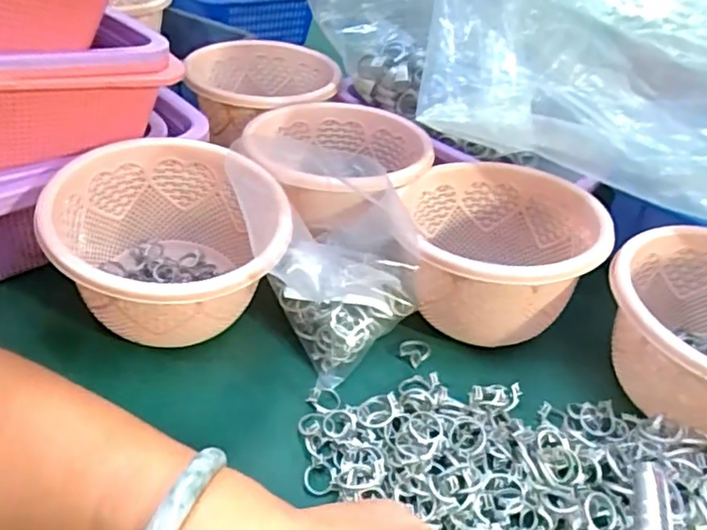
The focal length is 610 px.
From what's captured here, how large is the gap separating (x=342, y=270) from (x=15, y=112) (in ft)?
0.735

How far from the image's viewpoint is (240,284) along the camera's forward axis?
0.350 metres

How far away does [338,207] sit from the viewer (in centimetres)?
44.4

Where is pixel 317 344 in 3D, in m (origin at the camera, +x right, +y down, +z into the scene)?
(-0.024, 0.054, 0.408)

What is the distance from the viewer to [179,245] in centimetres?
46.8

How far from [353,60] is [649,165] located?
0.287 m

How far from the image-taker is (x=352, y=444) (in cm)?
35.2

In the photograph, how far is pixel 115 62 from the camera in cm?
38.5

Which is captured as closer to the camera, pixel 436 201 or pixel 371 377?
pixel 371 377

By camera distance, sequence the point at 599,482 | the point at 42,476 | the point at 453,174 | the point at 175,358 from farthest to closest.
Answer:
the point at 453,174 → the point at 175,358 → the point at 599,482 → the point at 42,476

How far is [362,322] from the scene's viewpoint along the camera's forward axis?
411 millimetres

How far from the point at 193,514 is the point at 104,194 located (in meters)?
0.266

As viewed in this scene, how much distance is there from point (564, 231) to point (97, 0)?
0.349 meters

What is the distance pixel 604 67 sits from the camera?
54.2 centimetres

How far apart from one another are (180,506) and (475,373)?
0.791ft

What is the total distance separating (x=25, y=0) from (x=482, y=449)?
365 millimetres

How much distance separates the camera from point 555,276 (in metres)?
0.362

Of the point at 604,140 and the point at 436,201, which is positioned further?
the point at 436,201

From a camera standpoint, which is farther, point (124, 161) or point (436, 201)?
point (436, 201)

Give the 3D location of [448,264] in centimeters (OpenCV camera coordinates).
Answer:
(5.8, 0.0, 36.9)

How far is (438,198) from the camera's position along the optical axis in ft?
1.577

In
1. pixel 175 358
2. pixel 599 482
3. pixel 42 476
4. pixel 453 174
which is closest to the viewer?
pixel 42 476

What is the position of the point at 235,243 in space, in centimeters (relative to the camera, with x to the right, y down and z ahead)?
(-9.0, -1.7, 46.3)
